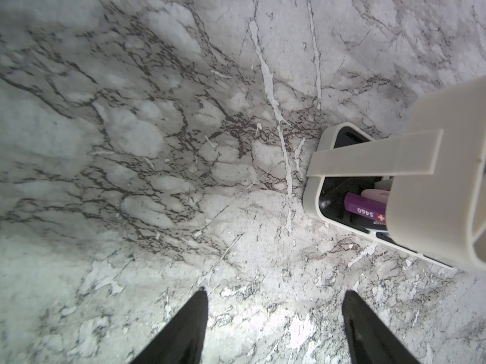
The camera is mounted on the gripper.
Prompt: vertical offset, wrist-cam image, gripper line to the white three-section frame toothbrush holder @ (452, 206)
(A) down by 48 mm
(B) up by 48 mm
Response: (B) up by 48 mm

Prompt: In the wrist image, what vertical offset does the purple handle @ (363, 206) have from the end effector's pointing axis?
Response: up by 7 mm

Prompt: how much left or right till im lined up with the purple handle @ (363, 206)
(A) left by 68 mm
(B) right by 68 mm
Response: (B) right by 68 mm

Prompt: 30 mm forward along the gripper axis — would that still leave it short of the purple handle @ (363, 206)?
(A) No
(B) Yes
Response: (B) Yes

